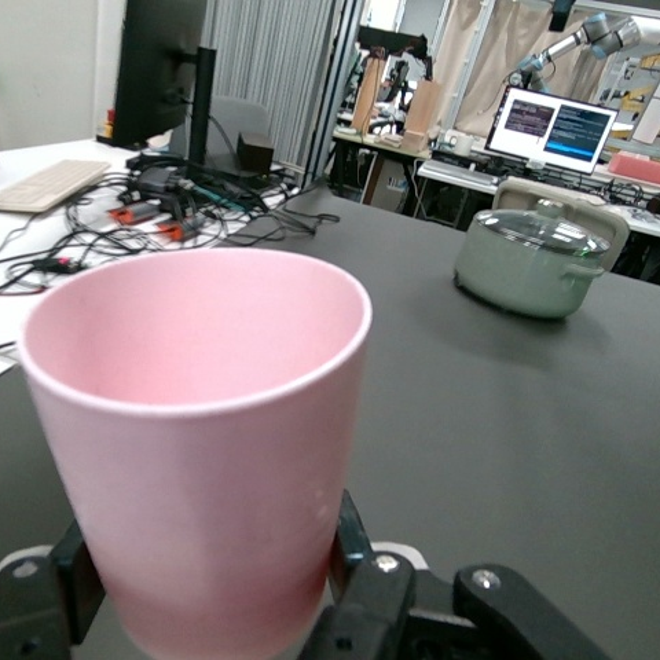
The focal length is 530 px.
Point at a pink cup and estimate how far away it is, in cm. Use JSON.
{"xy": [194, 374], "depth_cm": 14.1}
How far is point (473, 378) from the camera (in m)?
0.738
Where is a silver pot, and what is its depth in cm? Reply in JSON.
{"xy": [531, 264], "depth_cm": 92.1}
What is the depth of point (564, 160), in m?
2.594
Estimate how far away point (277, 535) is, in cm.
9.3
